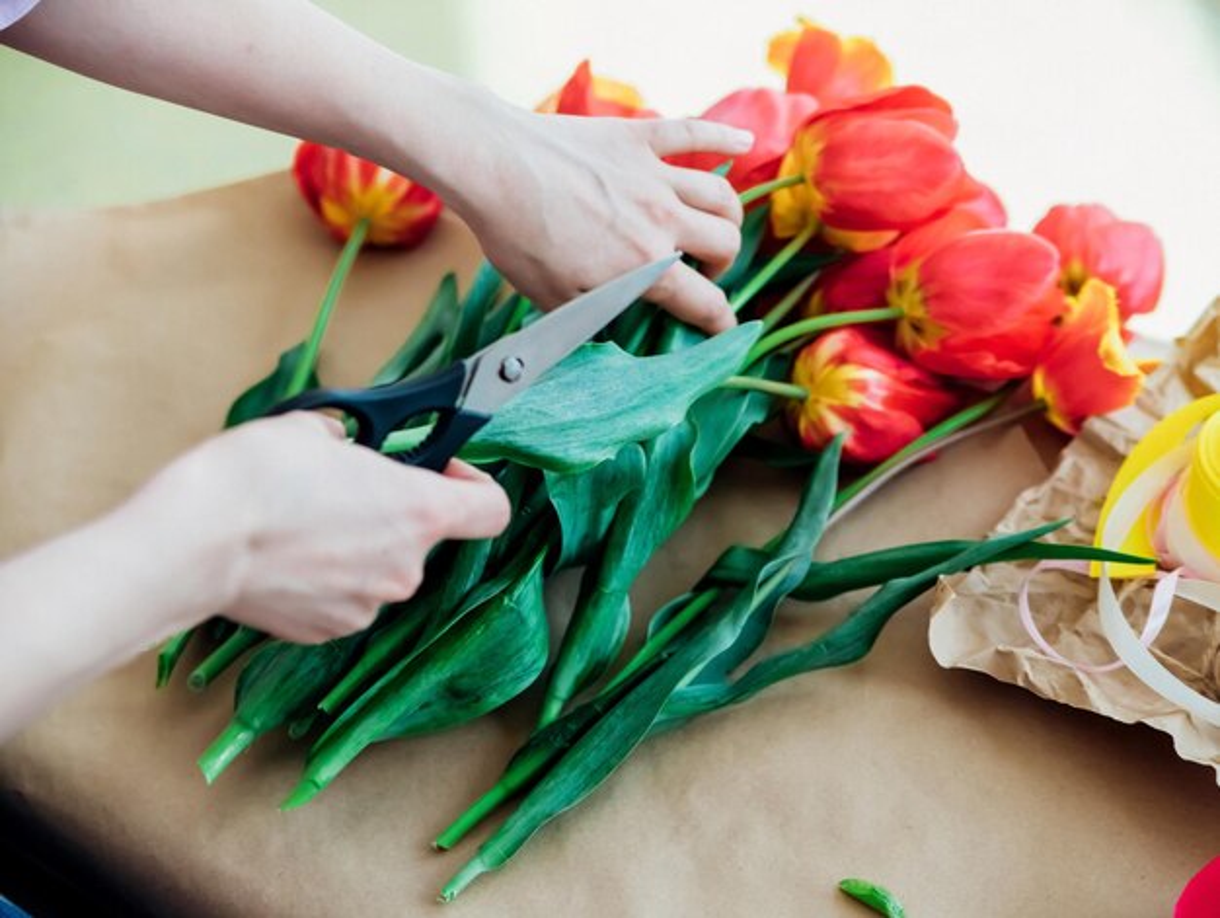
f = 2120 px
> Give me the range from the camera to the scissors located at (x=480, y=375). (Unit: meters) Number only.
0.733
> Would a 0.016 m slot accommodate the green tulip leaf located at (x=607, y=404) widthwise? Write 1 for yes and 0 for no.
0
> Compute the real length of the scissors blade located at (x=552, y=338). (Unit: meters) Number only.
0.094
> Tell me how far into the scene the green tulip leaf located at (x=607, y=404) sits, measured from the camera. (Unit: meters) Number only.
0.786
